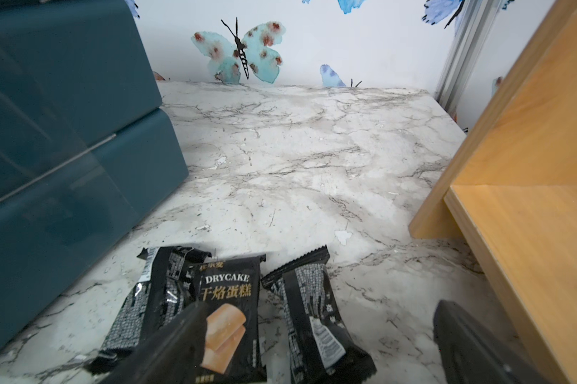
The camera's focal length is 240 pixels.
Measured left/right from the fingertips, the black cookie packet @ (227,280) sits 0.061m left.
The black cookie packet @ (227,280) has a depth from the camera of 0.162m.
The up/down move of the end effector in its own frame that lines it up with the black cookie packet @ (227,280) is 0.040m down.
